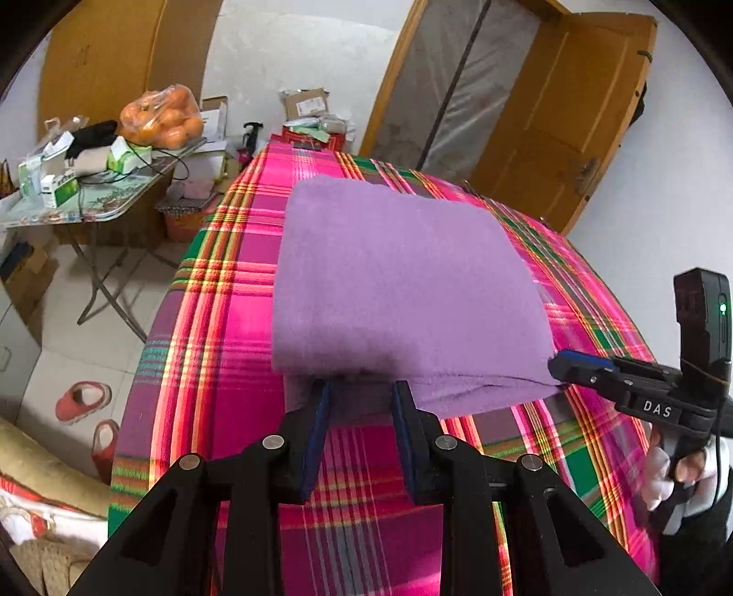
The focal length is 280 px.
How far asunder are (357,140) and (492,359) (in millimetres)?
1526

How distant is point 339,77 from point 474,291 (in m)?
1.477

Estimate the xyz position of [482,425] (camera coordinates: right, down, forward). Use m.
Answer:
(0.071, 0.067, 0.153)

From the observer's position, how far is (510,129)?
129.6 centimetres

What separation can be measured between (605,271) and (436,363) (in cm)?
129.3

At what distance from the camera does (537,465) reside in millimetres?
64

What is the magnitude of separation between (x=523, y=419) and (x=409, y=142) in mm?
1871

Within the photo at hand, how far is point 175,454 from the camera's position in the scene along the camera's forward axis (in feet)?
0.309

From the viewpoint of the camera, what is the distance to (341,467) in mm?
117

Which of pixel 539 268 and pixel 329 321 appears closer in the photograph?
pixel 329 321

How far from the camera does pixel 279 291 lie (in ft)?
0.472

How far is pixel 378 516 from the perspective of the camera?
10.4cm

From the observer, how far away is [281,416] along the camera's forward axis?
0.126 meters

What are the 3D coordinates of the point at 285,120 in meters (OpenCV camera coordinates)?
(-0.421, -1.028, 1.188)

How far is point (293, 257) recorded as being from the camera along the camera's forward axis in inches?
6.26

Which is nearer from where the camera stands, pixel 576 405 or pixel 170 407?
pixel 170 407

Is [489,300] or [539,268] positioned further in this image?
[539,268]

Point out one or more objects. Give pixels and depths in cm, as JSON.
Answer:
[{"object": "purple cloth", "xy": [403, 284], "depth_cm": 16.7}, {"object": "plaid sheet", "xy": [220, 321], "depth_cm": 14.9}]
